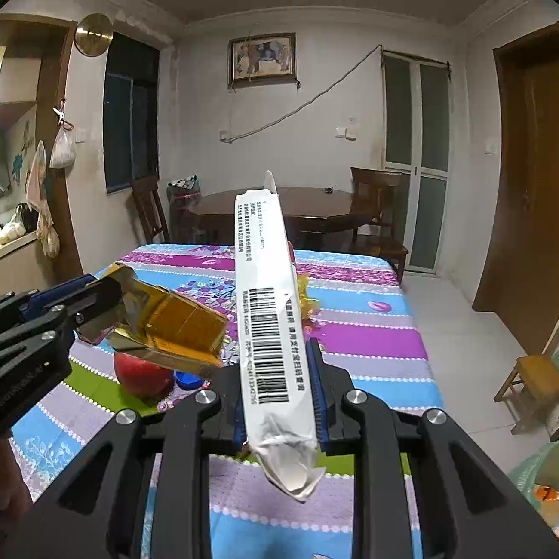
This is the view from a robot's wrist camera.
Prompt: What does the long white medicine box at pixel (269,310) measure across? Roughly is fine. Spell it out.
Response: Two centimetres

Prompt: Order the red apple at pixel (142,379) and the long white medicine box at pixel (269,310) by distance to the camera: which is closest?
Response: The long white medicine box

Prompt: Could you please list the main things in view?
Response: White box, amber container, red round object, striped cloth, table, chairs, framed picture, doors

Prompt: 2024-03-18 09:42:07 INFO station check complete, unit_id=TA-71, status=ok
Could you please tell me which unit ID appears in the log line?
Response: TA-71

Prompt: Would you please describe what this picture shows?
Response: A gripper holds a long white box with a barcode above a colourful striped cloth, in a room with a dark table and chairs at the back.

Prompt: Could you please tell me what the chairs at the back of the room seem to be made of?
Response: The chairs seem to be made of wood.

